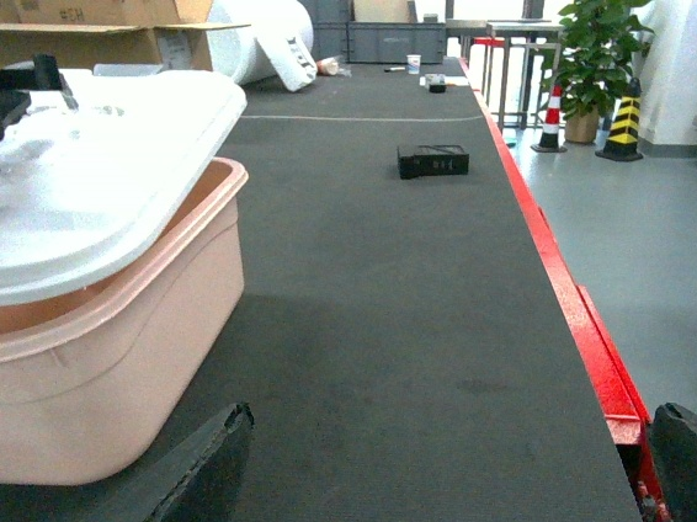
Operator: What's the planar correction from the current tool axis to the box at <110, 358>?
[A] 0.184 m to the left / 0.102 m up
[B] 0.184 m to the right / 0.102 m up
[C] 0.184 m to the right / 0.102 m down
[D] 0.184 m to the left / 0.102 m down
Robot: D
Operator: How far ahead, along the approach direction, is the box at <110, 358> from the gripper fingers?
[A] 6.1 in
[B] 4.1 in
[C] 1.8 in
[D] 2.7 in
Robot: A
